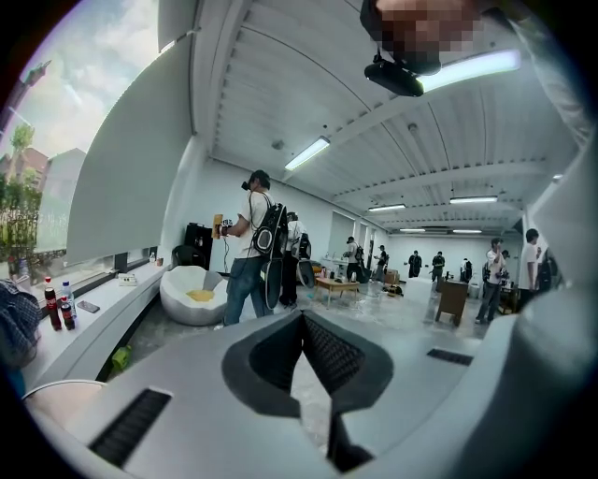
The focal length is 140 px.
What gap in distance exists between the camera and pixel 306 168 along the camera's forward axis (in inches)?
128.70

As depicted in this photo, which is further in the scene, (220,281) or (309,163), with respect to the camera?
(309,163)

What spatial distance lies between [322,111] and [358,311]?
327.2cm

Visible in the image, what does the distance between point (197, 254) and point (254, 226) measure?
6.628 ft

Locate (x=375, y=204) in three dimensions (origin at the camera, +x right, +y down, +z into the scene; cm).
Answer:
(258.1, -123.3, 437.4)

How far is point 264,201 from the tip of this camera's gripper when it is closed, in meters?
1.099

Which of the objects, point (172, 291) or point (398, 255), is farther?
point (398, 255)

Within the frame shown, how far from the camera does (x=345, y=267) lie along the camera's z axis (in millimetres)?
4558

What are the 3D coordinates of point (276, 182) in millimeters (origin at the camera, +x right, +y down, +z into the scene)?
(-639, -1615, 3747)

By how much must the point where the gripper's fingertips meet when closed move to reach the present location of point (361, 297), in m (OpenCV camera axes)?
(1.520, 1.334, 3.067)

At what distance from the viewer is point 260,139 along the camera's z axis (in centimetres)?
238.4

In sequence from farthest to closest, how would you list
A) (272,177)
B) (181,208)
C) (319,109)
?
1. (272,177)
2. (181,208)
3. (319,109)

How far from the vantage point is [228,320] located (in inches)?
41.58

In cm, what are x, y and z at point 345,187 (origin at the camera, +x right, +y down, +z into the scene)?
(134.8, -155.3, 386.6)

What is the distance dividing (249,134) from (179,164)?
1.357 meters

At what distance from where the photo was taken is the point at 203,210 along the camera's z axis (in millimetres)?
2834

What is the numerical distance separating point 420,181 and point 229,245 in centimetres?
466.6

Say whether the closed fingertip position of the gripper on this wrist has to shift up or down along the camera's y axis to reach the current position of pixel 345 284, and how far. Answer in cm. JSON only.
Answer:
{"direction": "down", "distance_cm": 74.7}

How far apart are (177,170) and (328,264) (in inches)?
172.87

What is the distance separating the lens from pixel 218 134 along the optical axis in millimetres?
2206

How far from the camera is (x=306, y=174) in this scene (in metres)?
3.543

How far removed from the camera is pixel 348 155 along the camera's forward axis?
8.143ft

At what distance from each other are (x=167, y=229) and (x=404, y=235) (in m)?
6.917

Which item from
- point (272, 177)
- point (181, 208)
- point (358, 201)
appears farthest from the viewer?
point (358, 201)

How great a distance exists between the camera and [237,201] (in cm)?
325.5

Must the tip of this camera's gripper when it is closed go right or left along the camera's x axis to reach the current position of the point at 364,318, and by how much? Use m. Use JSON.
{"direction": "right", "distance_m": 1.044}

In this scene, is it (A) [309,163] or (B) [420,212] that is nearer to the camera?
(A) [309,163]
